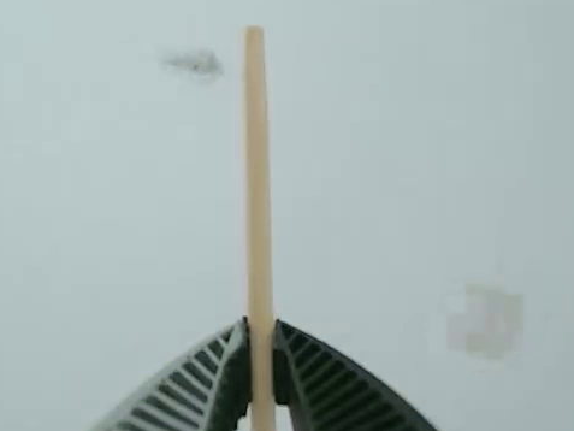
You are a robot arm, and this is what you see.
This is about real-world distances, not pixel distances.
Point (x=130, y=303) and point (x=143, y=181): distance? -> Around 3.8 inches.
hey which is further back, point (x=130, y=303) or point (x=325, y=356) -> Point (x=130, y=303).
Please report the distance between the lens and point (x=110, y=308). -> Around 16.9 inches.
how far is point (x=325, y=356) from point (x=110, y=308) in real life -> Around 14.1 inches.
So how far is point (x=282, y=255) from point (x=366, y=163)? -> Around 4.2 inches.
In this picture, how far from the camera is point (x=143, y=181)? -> Around 17.3 inches.
